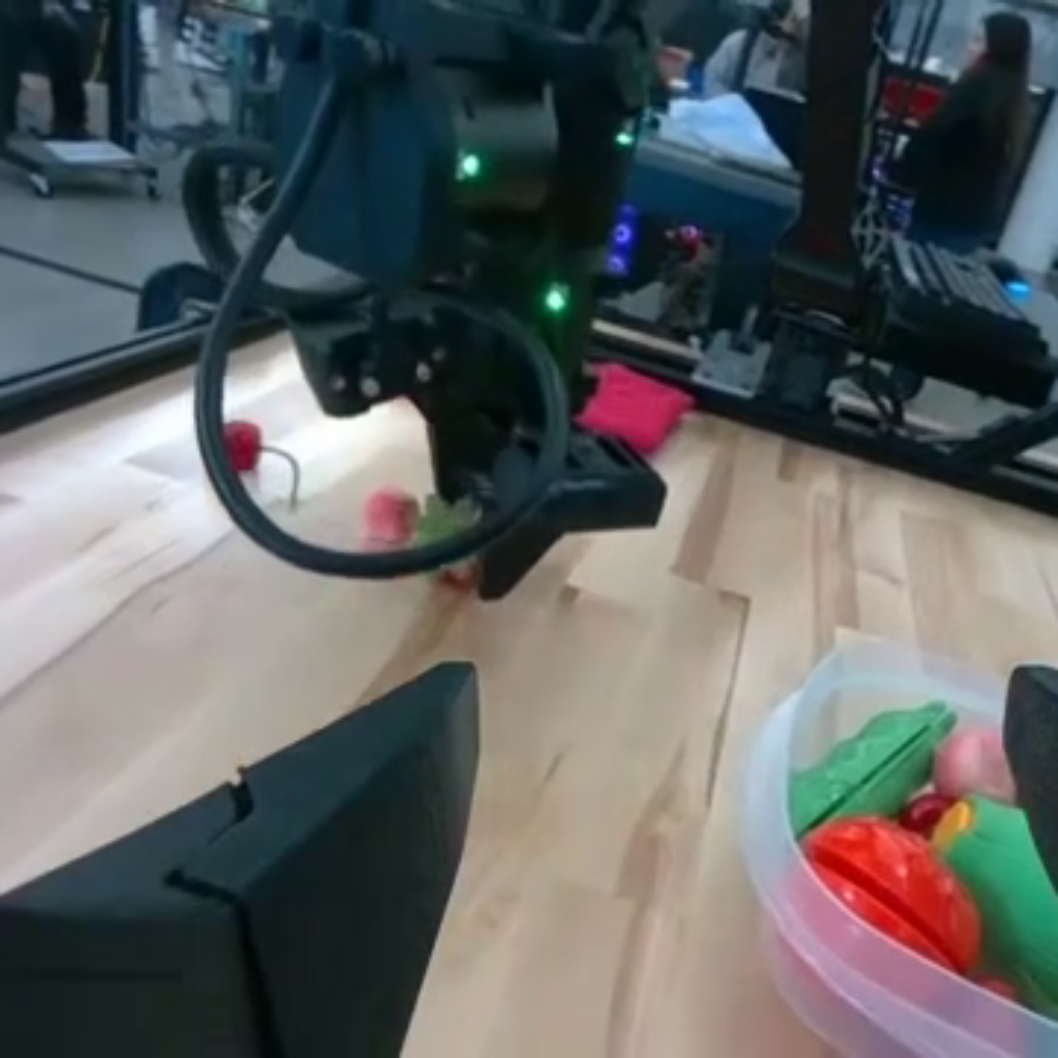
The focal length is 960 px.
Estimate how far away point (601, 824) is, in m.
0.321
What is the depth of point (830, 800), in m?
0.313
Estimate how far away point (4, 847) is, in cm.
25.5
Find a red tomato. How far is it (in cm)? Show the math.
Pixel: (897, 886)
Edge pixels: (827, 823), (977, 951)
Size in the image = √((977 − 827)² + (951 − 823)²) = 197 px
True size ≈ 5.4 cm
Distance = focal length × true size / size in the image = 960 × 5.4 / 197 = 26.3 cm
